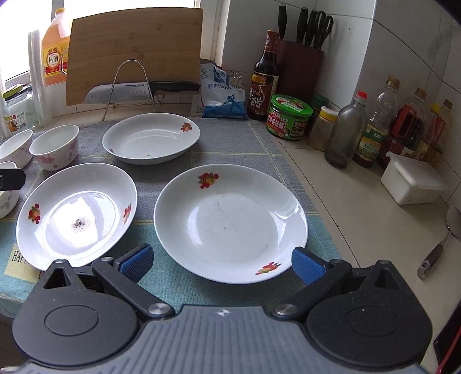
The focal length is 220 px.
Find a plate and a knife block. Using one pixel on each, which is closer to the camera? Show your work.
Plate: at (229, 223), depth ≈ 26.0 cm
Knife block: at (300, 61), depth ≈ 42.8 cm
Comparison: 26.0 < 42.8
Closer: plate
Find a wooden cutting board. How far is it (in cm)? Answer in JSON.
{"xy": [162, 38], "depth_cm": 40.5}
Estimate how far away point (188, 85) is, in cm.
46.1
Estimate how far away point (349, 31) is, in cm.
31.9
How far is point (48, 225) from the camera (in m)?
0.215
